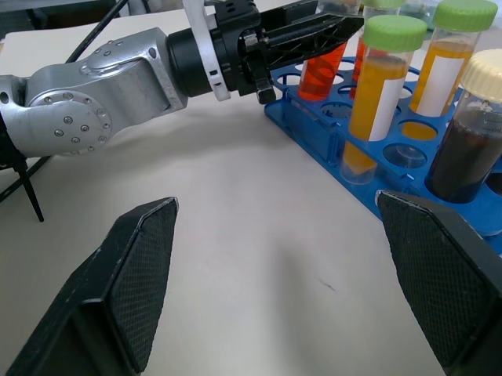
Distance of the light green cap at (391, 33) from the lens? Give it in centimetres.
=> 18.2 cm
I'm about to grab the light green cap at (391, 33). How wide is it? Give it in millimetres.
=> 33 mm
